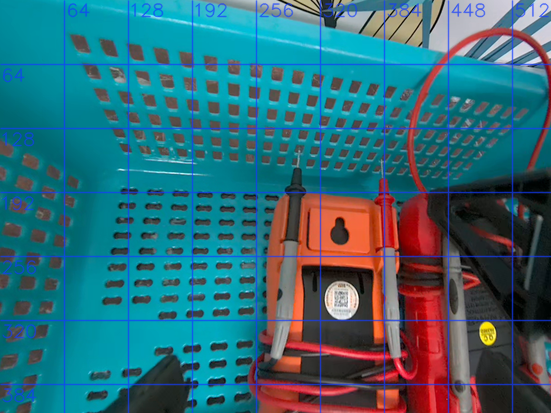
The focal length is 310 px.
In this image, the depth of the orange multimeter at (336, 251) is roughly 18.4 centimeters.
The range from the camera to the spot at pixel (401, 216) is 19.5 centimeters.
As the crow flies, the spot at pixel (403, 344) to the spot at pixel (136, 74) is 20.2 centimeters.
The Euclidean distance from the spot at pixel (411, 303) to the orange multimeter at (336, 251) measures 5.8 centimeters.
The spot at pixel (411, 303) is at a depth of 18.2 centimeters.
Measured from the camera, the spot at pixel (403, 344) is 18.2 centimeters away.
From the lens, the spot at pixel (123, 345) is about 19.6 centimeters away.
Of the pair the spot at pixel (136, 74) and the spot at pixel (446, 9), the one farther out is the spot at pixel (446, 9).
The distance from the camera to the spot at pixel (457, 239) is 14.7 centimeters.
